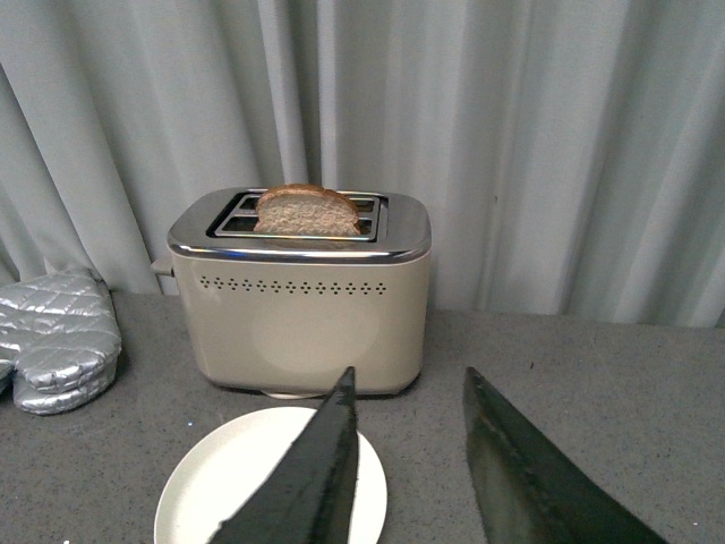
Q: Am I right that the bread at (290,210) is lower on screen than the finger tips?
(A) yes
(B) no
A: B
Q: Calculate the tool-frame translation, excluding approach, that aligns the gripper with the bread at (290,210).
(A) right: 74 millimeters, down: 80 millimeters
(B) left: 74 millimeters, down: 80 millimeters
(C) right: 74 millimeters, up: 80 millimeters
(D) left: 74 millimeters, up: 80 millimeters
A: B
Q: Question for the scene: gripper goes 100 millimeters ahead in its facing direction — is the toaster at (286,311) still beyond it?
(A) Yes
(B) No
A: A
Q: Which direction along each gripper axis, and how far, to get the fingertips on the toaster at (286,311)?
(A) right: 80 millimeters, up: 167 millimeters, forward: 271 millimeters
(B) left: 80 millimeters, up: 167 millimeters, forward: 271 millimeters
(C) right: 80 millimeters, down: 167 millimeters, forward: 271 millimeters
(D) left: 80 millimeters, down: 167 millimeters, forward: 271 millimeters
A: D
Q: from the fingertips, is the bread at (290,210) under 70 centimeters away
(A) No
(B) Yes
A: B
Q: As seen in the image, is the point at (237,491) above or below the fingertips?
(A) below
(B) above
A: A
